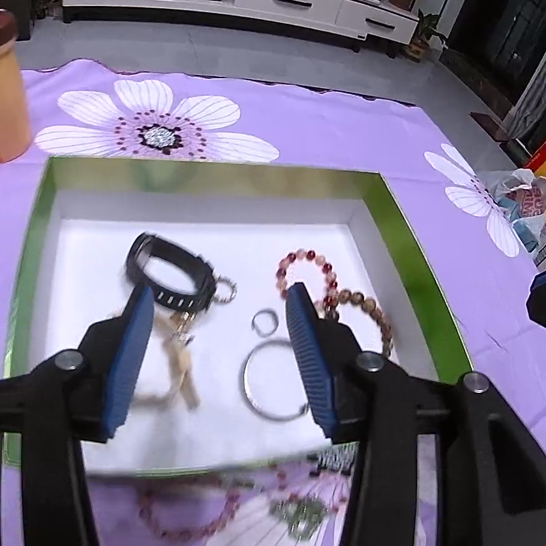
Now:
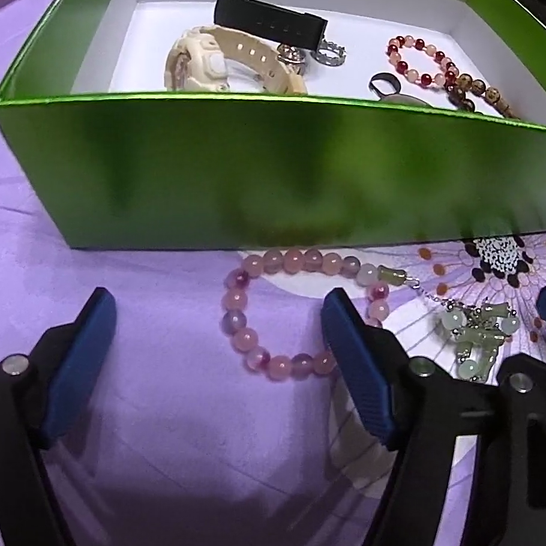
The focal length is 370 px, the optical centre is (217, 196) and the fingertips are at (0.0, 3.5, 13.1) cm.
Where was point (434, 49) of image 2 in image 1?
[323, 260]
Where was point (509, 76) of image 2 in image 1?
[387, 280]
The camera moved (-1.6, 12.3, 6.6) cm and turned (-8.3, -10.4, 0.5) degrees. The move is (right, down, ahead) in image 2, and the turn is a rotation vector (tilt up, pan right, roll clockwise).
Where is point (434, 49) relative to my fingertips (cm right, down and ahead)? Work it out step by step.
Match in image 1: (323, 260)
Lens distortion: too large to triangulate
Depth ≈ 23.0 cm
Right of the camera ≈ 16.6 cm
Down from the camera ≈ -11.2 cm
Offset = (right, down, depth) - fingertips = (16.6, -11.2, 23.0) - (0.0, 3.5, 13.1) = (16.6, -14.7, 9.9) cm
Is that point where the fingertips would close? no
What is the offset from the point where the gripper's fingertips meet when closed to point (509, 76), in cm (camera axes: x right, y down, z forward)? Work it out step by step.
Match in image 1: (387, 280)
Lens distortion: too large to triangulate
Depth ≈ 19.5 cm
Right of the camera ≈ 21.3 cm
Down from the camera ≈ -8.7 cm
Offset = (right, down, depth) - fingertips = (21.3, -8.7, 19.5) - (0.0, 3.5, 13.1) = (21.3, -12.2, 6.4) cm
Is that point where the fingertips would close? no
